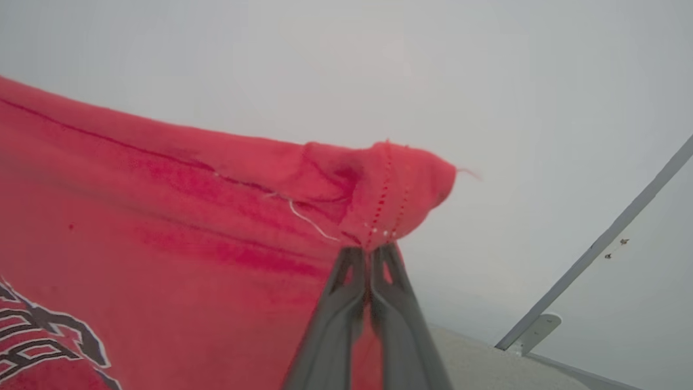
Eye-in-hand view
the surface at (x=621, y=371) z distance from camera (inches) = 26
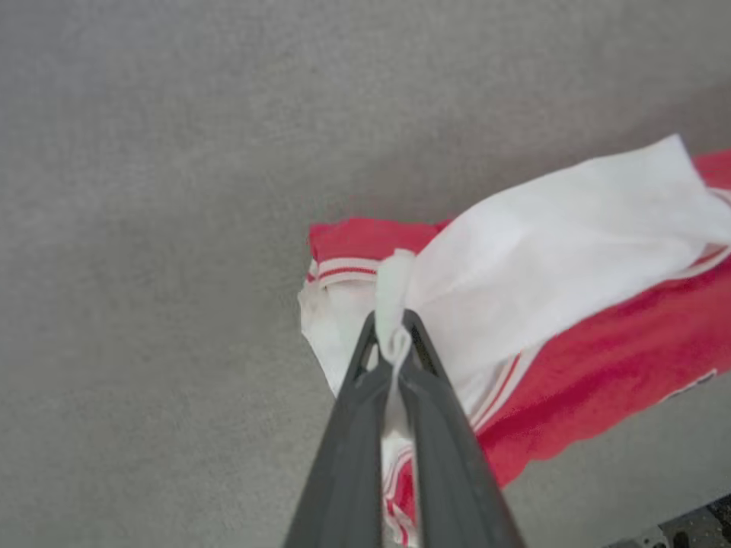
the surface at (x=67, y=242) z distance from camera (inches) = 9
